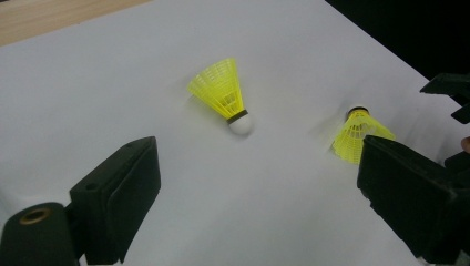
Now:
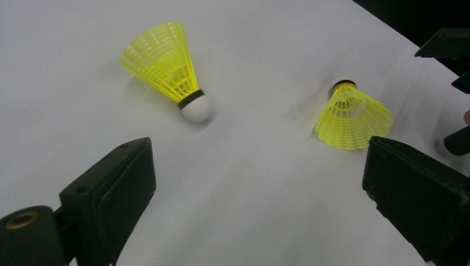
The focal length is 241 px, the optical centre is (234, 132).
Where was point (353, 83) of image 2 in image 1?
[366, 110]
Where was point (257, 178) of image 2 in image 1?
[285, 182]
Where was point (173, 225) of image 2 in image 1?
[221, 211]
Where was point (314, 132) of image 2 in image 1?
[331, 148]
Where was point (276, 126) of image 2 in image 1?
[301, 141]
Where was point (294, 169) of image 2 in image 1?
[314, 176]
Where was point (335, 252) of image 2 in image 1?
[344, 244]
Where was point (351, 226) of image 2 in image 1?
[358, 226]
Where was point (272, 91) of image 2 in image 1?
[298, 112]
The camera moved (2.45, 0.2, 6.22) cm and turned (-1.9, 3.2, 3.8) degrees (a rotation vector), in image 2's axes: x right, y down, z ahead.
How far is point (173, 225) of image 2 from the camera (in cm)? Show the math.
In image 1: (221, 211)
Lens distortion: small
With the camera's turn undone = (221, 211) rotated by (1.9, -3.2, -3.8) degrees = (213, 204)
Shift in x = 213 - 173 = 40 px
Pixels from centre = 213 - 234 = -21 px
Depth = (focal length * move right - pixels from centre * move ahead) / shift = (241 * 2.45 - (-21) * 6.22) / 40 = (590.45 - (-130.62)) / 40 = 721.07 / 40 = 18.0 cm
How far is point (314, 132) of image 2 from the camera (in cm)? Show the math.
In image 1: (331, 148)
Lens distortion: small
With the camera's turn undone = (331, 148) rotated by (1.9, -3.2, -3.8) degrees = (316, 134)
Shift in x = 316 - 314 = 2 px, too small to triangulate
Estimated depth ~ 25.0 cm
